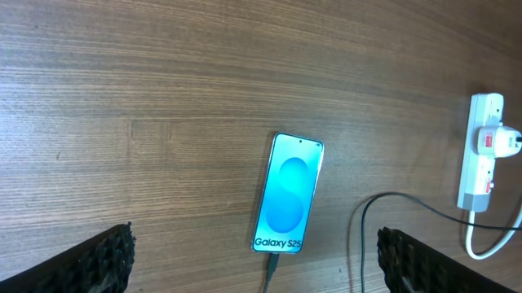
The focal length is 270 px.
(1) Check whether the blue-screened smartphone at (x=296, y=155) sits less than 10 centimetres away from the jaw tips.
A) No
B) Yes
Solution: A
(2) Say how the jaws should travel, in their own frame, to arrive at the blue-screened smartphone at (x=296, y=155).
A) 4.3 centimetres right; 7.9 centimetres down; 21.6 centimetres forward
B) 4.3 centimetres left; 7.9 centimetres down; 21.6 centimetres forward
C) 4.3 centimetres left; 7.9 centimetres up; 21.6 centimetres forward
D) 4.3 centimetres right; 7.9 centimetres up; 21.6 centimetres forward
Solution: A
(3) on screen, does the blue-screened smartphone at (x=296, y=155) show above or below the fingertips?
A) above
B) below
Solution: A
